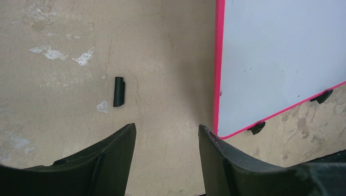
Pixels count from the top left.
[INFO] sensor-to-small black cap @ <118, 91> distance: 24.2 cm.
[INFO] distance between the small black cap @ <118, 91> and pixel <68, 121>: 7.8 cm.
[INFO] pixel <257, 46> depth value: 18.4 cm.
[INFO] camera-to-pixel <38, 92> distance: 22.3 cm.
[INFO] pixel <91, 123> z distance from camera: 24.4 cm.
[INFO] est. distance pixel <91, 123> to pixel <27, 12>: 15.7 cm.
